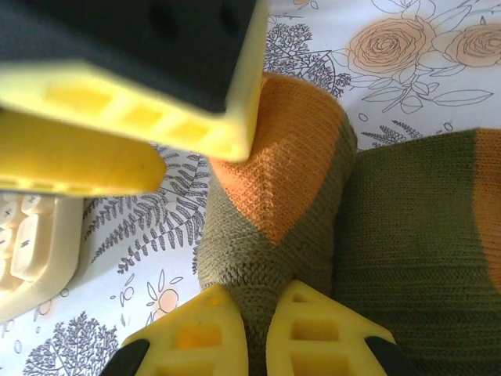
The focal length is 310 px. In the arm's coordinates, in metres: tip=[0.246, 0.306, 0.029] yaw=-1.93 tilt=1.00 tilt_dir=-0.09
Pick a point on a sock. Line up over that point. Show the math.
Sock: pixel (272, 204)
Where the gripper would land: (256, 304)
Offset right in the picture ≈ 0.013 m
Offset up in the picture ≈ 0.023 m
Picture right, in the arm's axes = (cos(yaw), sin(yaw)) = (cos(-1.93), sin(-1.93)) = (-0.352, -0.936)
Picture up, in the arm's axes = (-sin(yaw), cos(yaw)) = (0.936, -0.352)
Move = offset right × picture right + offset up × picture up = 0.013 × (-0.352, -0.936) + 0.023 × (0.936, -0.352) = (0.017, -0.020) m
Target = tip + move = (0.246, 0.306) + (0.017, -0.020) = (0.263, 0.286) m
Length of the move = √(0.017² + (-0.020)²) = 0.026 m
Lined up before moving (within 0.02 m)? 0.026 ≥ 0.02, so no
